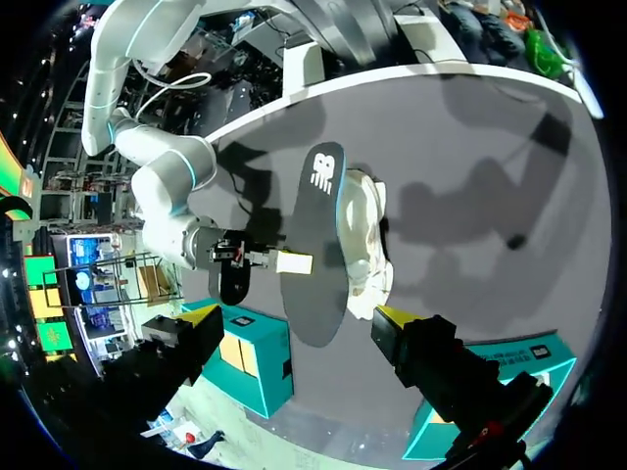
From where the picture was taken, the point at (302, 312) is about 24.1 centimetres away.
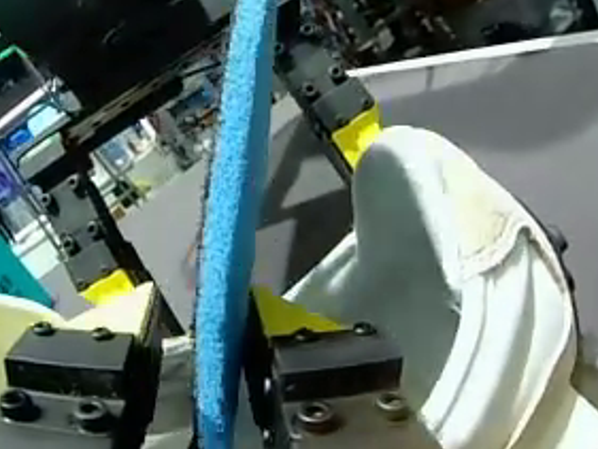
From where the picture was taken, the point at (179, 26) is about 15.3 centimetres away.
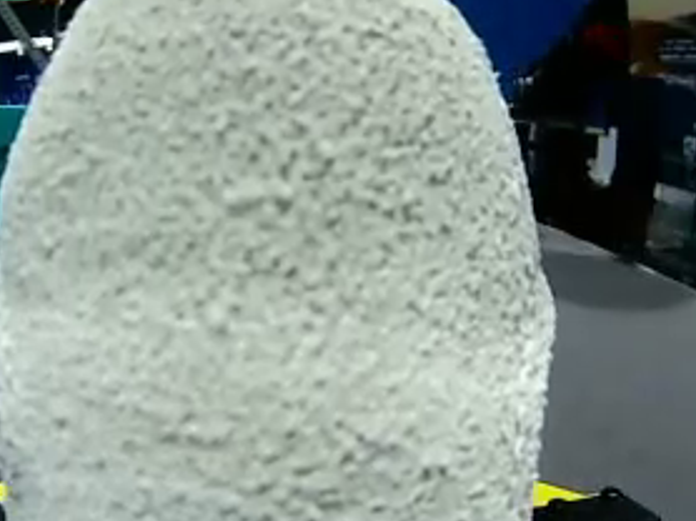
From where the picture was taken, the point at (684, 324) is about 29.5 centimetres away.
